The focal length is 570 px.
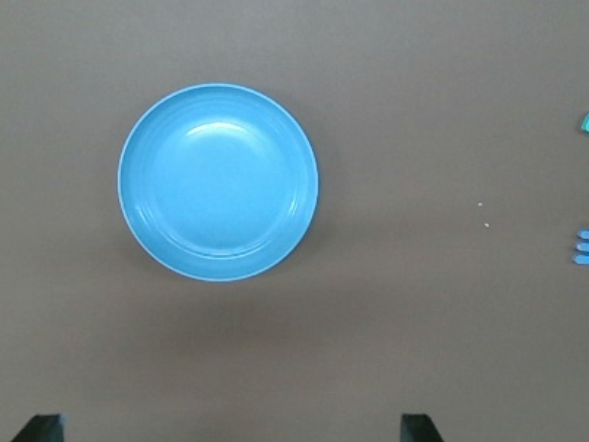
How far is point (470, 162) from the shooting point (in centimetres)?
59.7

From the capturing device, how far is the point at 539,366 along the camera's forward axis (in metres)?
0.651

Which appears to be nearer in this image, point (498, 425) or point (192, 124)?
point (192, 124)

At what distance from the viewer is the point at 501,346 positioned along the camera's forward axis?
2.110 feet

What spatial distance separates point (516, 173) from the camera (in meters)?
0.602

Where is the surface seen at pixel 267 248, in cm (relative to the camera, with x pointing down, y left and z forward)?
(2.8, 2.8, 58.6)

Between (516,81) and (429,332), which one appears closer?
(516,81)

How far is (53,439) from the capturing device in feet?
0.475

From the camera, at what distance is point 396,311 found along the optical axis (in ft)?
2.055

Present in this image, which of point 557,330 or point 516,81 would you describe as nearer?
point 516,81

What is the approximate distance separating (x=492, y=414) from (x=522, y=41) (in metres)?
0.408

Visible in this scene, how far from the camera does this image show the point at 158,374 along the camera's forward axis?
0.624 meters

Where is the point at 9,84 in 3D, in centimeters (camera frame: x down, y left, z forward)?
(-13.5, 28.3, 55.0)

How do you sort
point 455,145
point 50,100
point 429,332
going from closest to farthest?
1. point 50,100
2. point 455,145
3. point 429,332

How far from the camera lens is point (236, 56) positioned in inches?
22.02

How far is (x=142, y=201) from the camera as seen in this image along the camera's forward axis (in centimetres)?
57.0

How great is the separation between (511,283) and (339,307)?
7.42 inches

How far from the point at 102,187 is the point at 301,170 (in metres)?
0.205

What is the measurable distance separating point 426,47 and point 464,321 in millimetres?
295

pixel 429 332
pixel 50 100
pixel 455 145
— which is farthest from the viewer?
pixel 429 332

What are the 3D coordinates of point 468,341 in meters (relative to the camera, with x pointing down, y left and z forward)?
(0.132, -0.192, 0.639)

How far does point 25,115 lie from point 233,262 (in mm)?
256

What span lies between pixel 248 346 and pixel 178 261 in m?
0.125
